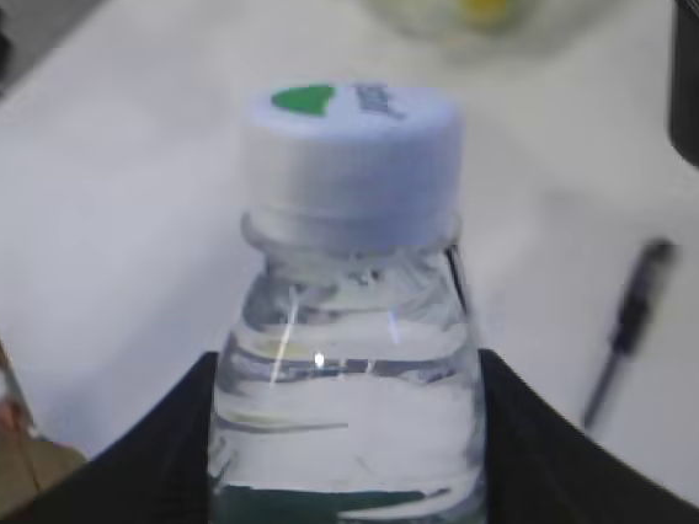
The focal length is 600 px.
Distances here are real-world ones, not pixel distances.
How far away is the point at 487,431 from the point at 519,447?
15 mm

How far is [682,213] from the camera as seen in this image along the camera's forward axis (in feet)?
1.12

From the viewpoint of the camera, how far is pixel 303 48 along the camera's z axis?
51.4 cm

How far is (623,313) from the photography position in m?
0.33

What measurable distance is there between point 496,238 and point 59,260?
36.8 centimetres

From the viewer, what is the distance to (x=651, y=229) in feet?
1.12

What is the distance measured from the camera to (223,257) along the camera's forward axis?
17.75 inches

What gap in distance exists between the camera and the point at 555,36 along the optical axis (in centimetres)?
42.2

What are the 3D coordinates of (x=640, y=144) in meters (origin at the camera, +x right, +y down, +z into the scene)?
(0.176, -0.071, 0.366)

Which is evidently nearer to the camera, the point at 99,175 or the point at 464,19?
the point at 464,19

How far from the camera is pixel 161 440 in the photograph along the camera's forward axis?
8.5 centimetres

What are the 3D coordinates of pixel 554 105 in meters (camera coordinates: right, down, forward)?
(0.136, -0.104, 0.400)

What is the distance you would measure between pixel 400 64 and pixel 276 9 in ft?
0.52

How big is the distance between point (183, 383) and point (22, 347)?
0.46 metres

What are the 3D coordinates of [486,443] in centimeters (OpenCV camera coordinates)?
(2.3, 3.0, 10.1)

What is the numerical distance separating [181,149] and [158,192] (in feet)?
0.14

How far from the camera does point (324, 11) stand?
20.57 inches

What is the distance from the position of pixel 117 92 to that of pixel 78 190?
110 millimetres

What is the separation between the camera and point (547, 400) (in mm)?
325

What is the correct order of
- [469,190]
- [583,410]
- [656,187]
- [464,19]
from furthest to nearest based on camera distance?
[464,19] > [469,190] > [656,187] > [583,410]

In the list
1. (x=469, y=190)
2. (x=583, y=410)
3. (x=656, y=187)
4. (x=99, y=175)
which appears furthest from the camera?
(x=99, y=175)

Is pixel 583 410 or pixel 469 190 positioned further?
pixel 469 190

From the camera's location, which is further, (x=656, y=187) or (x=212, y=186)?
(x=212, y=186)
